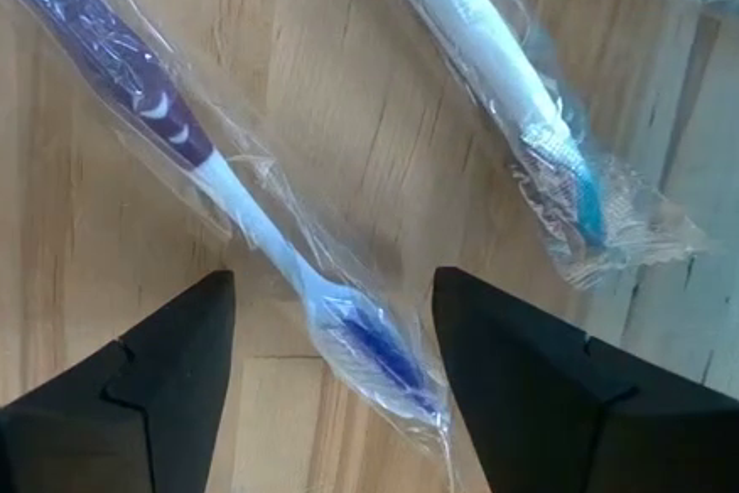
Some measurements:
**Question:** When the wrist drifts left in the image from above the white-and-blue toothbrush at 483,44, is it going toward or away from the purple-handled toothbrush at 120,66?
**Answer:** Toward

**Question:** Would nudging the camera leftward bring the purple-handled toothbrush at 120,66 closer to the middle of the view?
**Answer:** Yes

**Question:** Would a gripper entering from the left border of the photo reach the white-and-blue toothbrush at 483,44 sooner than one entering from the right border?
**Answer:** No

